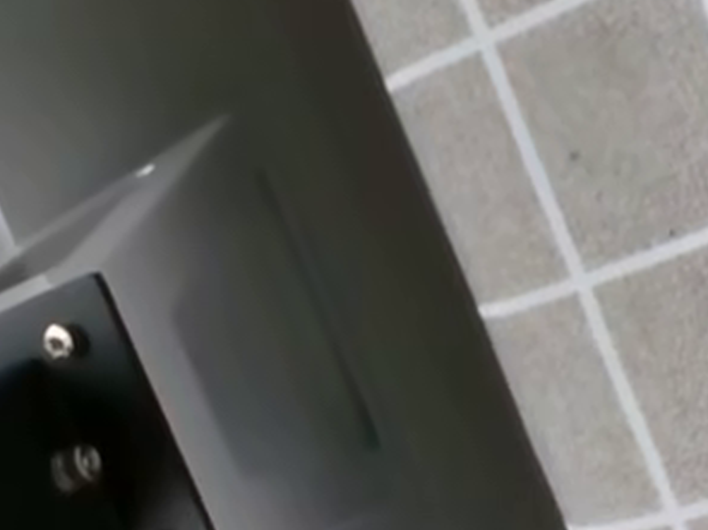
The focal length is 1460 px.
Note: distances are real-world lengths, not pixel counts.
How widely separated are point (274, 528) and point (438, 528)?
206 mm

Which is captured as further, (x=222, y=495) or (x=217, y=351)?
(x=217, y=351)

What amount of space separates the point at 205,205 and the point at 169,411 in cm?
13.0

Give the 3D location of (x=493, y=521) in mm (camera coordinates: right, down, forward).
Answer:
(56, 103, 579)

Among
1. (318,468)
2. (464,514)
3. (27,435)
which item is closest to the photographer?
(27,435)

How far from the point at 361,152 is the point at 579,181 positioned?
31.5 cm

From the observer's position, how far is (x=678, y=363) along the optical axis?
27.3 centimetres

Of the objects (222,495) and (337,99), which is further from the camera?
(337,99)

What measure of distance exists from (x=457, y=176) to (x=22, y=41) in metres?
0.233

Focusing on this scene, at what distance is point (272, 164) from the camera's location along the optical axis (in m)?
0.543

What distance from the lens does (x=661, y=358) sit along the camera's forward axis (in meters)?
0.275

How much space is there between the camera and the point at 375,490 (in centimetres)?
49.6

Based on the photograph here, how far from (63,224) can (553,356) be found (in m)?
0.221

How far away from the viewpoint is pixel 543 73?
27.1 centimetres

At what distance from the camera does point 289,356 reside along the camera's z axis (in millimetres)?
464

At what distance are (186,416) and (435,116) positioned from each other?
0.092m

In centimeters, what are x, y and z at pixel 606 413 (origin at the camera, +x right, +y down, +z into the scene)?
(4.9, 2.9, 28.1)

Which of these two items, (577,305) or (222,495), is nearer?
(577,305)

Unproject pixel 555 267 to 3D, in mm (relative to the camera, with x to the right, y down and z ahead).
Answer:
(38, 0, 279)

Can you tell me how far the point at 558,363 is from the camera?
0.929ft

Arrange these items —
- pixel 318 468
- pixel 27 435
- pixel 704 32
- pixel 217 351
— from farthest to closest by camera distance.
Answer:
pixel 318 468 > pixel 217 351 > pixel 27 435 > pixel 704 32

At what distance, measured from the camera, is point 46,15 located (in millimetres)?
481

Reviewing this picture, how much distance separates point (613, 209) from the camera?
0.892 feet
